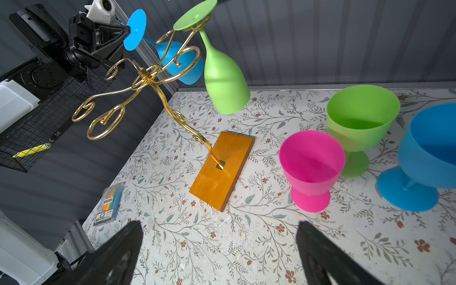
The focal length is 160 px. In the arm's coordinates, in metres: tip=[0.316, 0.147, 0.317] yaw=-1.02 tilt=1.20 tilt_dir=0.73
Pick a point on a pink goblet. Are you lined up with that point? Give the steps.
Pink goblet: pixel (311, 153)
Going straight down, the gripper lands at: (283, 264)
Error right in the picture ≈ 0.097 m
Error up in the picture ≈ 0.137 m
Picture right, in the arm's axes = (cos(yaw), sin(yaw)) = (cos(-1.02), sin(-1.02)) = (0.523, -0.852)
Picture up, in the arm's axes = (-sin(yaw), cos(yaw)) = (0.852, 0.523)
Move = error right × picture right + error up × picture up = 0.097 × (0.523, -0.852) + 0.137 × (0.852, 0.523) = (0.167, -0.011) m
New position = tip + move = (0.316, 0.147) + (0.167, -0.011) = (0.483, 0.136) m
Length of the move = √(0.167² + (-0.011)²) = 0.167 m
Lined up (within 0.02 m)? 0.167 ≥ 0.02, so no
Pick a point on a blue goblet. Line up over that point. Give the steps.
Blue goblet: pixel (409, 184)
Going straight down, the gripper lands at: (283, 264)
Error right in the picture ≈ 0.241 m
Error up in the picture ≈ 0.097 m
Picture right, in the arm's axes = (cos(yaw), sin(yaw)) = (cos(-1.02), sin(-1.02)) = (0.523, -0.852)
Picture up, in the arm's axes = (-sin(yaw), cos(yaw)) = (0.852, 0.523)
Move = error right × picture right + error up × picture up = 0.241 × (0.523, -0.852) + 0.097 × (0.852, 0.523) = (0.209, -0.155) m
New position = tip + move = (0.316, 0.147) + (0.209, -0.155) = (0.525, -0.008) m
Length of the move = √(0.209² + (-0.155)²) = 0.260 m
Lined up before the move (within 0.02 m)? 0.260 ≥ 0.02, so no
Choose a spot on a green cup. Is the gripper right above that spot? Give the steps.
Green cup: pixel (363, 108)
Going straight down, the gripper lands at: (283, 264)
Error right in the picture ≈ 0.196 m
Error up in the picture ≈ 0.188 m
Picture right, in the arm's axes = (cos(yaw), sin(yaw)) = (cos(-1.02), sin(-1.02)) = (0.523, -0.852)
Picture up, in the arm's axes = (-sin(yaw), cos(yaw)) = (0.852, 0.523)
Move = error right × picture right + error up × picture up = 0.196 × (0.523, -0.852) + 0.188 × (0.852, 0.523) = (0.263, -0.069) m
New position = tip + move = (0.316, 0.147) + (0.263, -0.069) = (0.579, 0.078) m
Length of the move = √(0.263² + (-0.069)²) = 0.272 m
Lined up (within 0.02 m)? 0.272 ≥ 0.02, so no
